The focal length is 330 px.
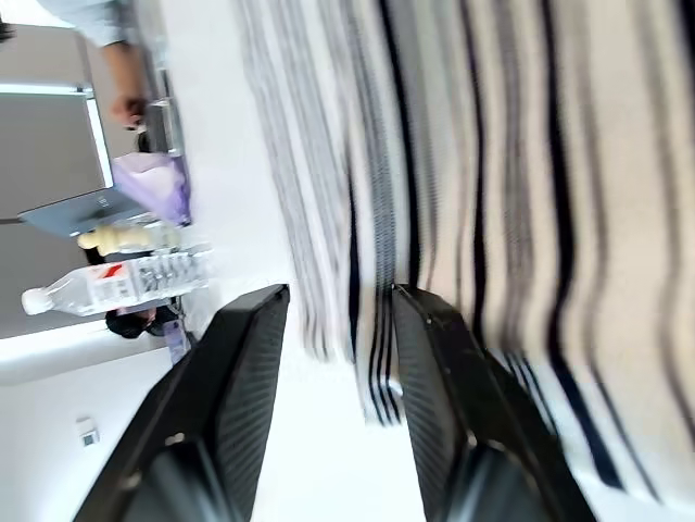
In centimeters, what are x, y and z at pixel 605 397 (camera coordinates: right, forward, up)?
(4.9, 6.3, -2.3)

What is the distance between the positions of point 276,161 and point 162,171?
404 mm

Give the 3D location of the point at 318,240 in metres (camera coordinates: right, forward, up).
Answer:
(-0.013, 0.132, 0.015)

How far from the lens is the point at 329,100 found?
10.7 cm

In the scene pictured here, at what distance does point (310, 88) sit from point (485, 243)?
8.6cm

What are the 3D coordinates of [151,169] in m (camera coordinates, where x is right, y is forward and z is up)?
(-0.287, 0.475, 0.158)

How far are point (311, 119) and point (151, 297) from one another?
49.7 centimetres

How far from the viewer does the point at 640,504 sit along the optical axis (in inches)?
2.46

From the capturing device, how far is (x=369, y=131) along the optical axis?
9.5 centimetres

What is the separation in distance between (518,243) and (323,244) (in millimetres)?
73

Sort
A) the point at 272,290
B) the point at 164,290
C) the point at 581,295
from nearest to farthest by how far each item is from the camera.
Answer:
the point at 581,295, the point at 272,290, the point at 164,290

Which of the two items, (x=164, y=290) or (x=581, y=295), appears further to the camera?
(x=164, y=290)

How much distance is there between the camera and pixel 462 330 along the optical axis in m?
0.071

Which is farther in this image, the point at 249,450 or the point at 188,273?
the point at 188,273

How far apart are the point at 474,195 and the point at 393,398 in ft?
0.216

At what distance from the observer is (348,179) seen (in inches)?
4.17

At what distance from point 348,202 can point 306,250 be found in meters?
0.044

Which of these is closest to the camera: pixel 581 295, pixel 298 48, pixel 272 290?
pixel 581 295

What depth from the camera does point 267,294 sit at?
0.281 feet

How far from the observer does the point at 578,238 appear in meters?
0.064

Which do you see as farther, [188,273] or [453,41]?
[188,273]

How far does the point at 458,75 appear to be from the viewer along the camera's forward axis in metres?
0.075

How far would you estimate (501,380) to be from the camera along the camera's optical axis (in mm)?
61
